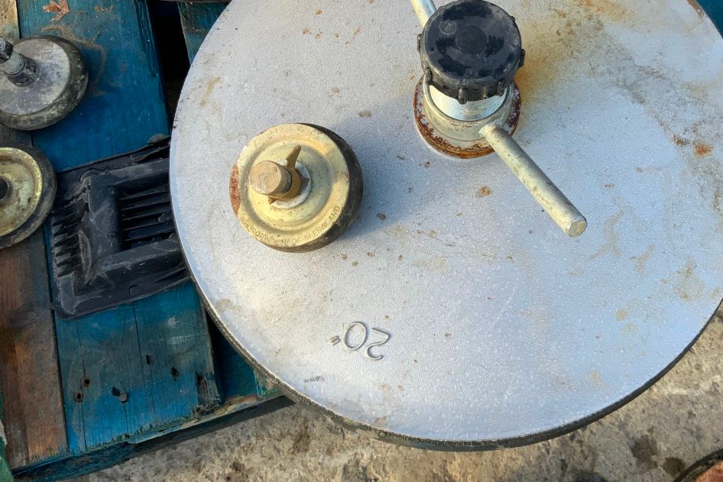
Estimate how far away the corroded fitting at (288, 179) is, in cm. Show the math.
Edge pixels: (229, 187), (362, 187)
True size ≈ 9.8 cm
Apparent size = 362 - 229 = 133 px
Focal length ≈ 770 px
Distance from the camera = focal length * true size / apparent size = 770 * 9.8 / 133 = 56.7 cm
